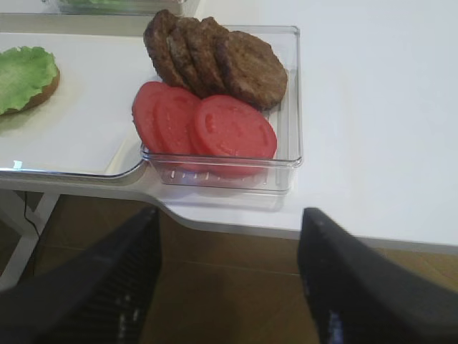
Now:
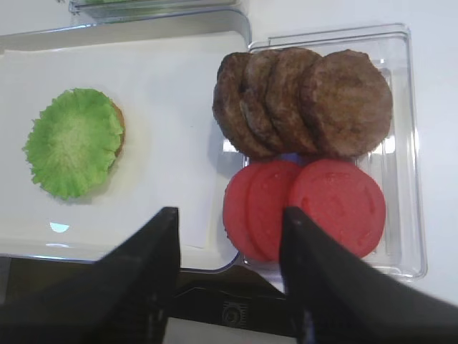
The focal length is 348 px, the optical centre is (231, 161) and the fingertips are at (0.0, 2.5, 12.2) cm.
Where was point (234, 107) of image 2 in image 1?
[161, 36]
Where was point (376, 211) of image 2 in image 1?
[269, 143]
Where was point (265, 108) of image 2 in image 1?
[187, 42]
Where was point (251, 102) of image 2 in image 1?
[176, 36]
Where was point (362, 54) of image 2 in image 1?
[266, 43]
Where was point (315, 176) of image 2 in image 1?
[220, 104]
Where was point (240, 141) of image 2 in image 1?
[162, 61]
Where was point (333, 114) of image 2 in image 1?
[240, 64]
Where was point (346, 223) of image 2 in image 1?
[242, 142]
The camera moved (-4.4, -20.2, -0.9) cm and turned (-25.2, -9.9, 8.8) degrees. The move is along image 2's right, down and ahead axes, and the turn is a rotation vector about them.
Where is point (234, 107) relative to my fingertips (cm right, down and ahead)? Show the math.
Match in image 1: (161, 36)
Lens distortion: small
With the camera's turn undone = (161, 36) rotated by (25.2, 9.9, -8.8) degrees = (173, -165)
Shift in y = -165 − 107 = -272 px
Pixels from centre = -165 − 161 = -326 px
Depth = (focal length × move down − pixels from centre × move ahead) ÷ shift = (348 × (-20.2) − (-326) × (-0.9)) ÷ (-272) = (-7029.6 − 293.4) ÷ (-272) = -7323 ÷ (-272) = 26.9 cm
Right of the camera = (x − centre x) × depth ÷ focal length = (234 − 231) × 26.9 ÷ 348 = 0.2 cm
Down from the camera = (y − centre y) × depth ÷ focal length = (107 − 161) × 26.9 ÷ 348 = -4.2 cm
Offset = (right, down, depth) − fingertips = (0.2, -4.2, 26.9) − (0.0, 2.5, 12.2) = (0.2, -6.7, 14.7) cm
Between the fingers? no
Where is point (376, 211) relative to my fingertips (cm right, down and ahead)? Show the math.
Match in image 1: (269, 143)
Lens distortion: small
With the camera's turn undone = (269, 143) rotated by (25.2, 9.9, -8.8) degrees = (325, -41)
Shift in y = -41 − 211 = -252 px
Pixels from centre = -41 − 161 = -202 px
Depth = (focal length × move down − pixels from centre × move ahead) ÷ shift = (348 × (-20.2) − (-202) × (-0.9)) ÷ (-252) = (-7029.6 − 181.8) ÷ (-252) = -7211.4 ÷ (-252) = 28.6 cm
Right of the camera = (x − centre x) × depth ÷ focal length = (376 − 231) × 28.6 ÷ 348 = 11.9 cm
Down from the camera = (y − centre y) × depth ÷ focal length = (211 − 161) × 28.6 ÷ 348 = 4.1 cm
Offset = (right, down, depth) − fingertips = (11.9, 4.1, 28.6) − (0.0, 2.5, 12.2) = (11.9, 1.6, 16.4) cm
Between the fingers? no
